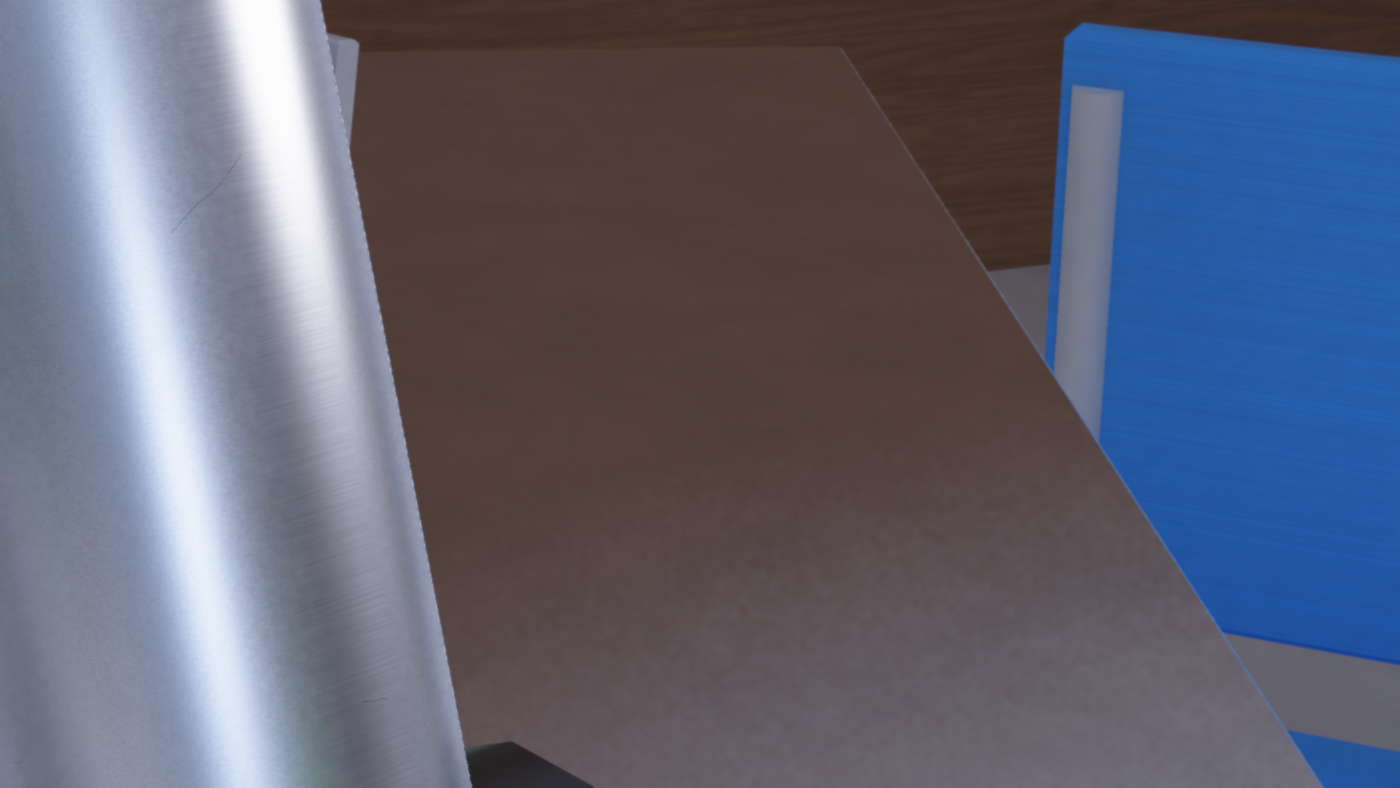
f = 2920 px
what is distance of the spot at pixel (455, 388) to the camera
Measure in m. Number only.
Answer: 1.169
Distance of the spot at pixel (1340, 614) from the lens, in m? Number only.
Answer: 1.594
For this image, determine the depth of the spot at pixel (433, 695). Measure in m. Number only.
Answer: 0.462
